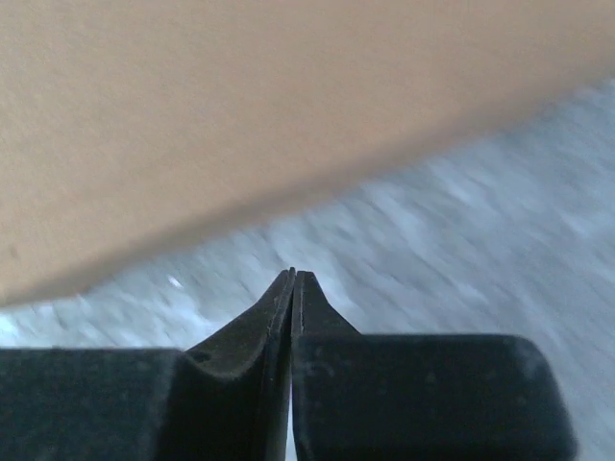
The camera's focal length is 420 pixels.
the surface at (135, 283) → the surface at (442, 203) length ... 14.3 cm
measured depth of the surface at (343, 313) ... 19.4 cm
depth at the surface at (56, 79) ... 17.1 cm
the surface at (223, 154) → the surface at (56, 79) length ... 7.5 cm
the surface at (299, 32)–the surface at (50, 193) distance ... 12.4 cm
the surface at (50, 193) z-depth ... 17.5 cm
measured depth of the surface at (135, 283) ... 18.9 cm
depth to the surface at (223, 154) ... 17.5 cm
